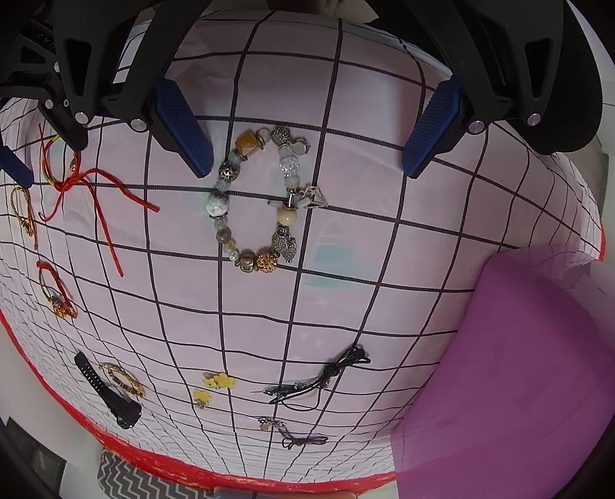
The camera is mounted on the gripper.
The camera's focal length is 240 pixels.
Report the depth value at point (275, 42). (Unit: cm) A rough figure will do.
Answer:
roughly 9 cm
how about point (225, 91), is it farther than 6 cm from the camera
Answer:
yes
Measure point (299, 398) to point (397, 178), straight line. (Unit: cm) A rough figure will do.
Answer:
roughly 20 cm
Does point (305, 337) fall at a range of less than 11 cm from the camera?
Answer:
no
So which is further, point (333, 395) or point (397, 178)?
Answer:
point (333, 395)
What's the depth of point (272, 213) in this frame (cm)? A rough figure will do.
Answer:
roughly 12 cm
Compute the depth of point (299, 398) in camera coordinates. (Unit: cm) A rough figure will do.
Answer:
roughly 18 cm
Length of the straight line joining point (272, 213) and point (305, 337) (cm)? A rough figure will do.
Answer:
roughly 9 cm
